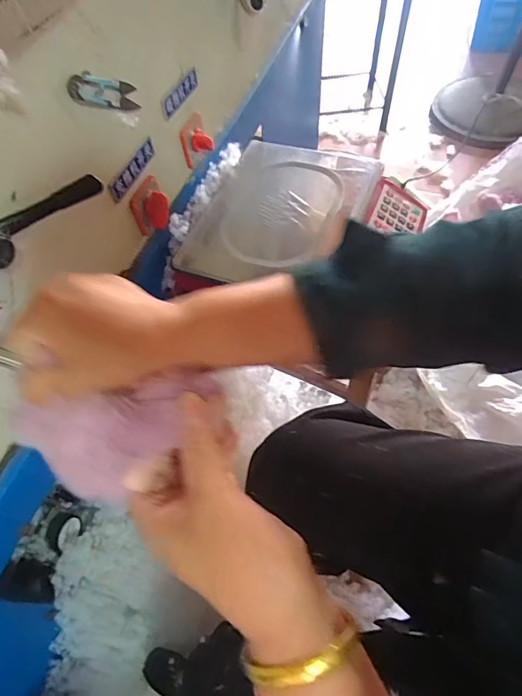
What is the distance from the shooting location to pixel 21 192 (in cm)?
40.1

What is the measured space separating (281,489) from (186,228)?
1.278ft

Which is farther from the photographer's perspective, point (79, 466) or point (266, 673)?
point (79, 466)

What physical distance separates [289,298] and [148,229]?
1.257ft

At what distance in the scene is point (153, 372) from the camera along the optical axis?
25.4 cm

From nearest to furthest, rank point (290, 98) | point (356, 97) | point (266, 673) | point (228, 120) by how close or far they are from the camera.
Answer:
point (266, 673) < point (228, 120) < point (290, 98) < point (356, 97)

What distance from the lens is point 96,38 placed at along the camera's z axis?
17.22 inches

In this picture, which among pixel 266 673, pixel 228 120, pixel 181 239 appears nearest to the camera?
pixel 266 673

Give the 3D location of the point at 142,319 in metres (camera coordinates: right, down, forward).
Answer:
(-0.070, -0.017, 0.258)

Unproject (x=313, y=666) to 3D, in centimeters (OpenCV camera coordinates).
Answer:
(2.5, 15.2, 20.9)

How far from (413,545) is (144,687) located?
521 millimetres

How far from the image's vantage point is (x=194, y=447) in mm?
236

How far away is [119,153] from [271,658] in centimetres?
51.4

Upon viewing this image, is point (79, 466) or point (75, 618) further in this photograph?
point (75, 618)

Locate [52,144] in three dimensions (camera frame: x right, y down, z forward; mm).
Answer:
(-200, -195, 421)

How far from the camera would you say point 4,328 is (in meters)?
0.405

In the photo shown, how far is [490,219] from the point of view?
271 millimetres

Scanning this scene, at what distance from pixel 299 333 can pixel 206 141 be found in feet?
1.633

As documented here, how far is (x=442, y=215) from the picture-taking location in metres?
1.177

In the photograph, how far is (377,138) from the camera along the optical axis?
1.555 meters

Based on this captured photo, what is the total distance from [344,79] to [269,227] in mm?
1276

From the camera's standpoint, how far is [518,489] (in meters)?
0.386

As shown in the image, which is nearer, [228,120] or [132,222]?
[132,222]
